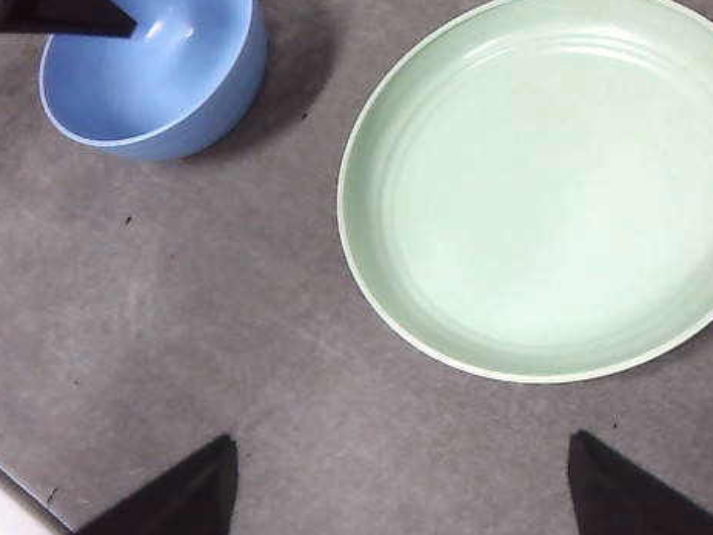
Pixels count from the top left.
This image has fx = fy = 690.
**Starting from the centre of the picture, which direction leads away from the bowl seen at x=159, y=51, right or left?**
right

**Between the bowl seen at x=159, y=51 and the image centre, which has the larger pixel x-coordinate, the centre or the object?**
the centre

